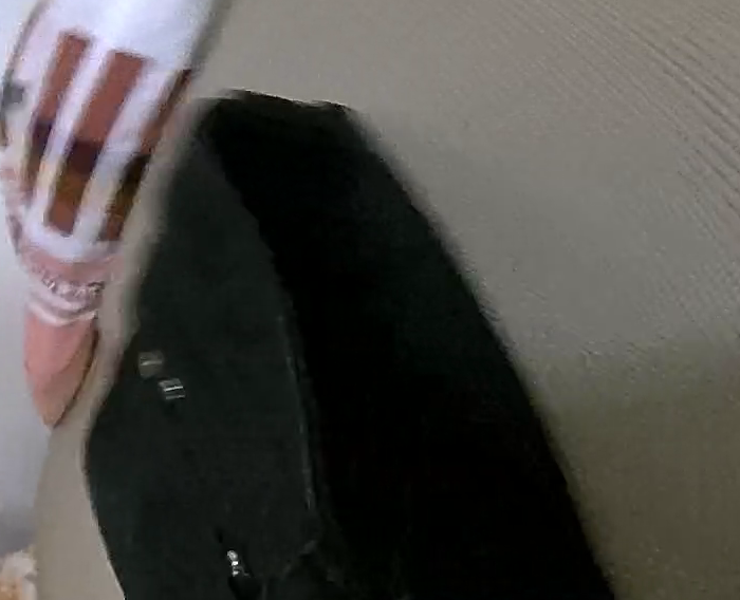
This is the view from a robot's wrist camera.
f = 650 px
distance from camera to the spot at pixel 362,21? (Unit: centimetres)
Approximately 25.8 cm
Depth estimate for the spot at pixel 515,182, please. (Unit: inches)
Approximately 6.5 in
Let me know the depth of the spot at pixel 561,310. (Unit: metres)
Approximately 0.143 m
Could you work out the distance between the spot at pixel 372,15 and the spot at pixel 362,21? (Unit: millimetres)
Approximately 7 mm
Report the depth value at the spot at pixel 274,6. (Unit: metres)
Approximately 0.357 m
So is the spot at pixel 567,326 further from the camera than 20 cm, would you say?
No
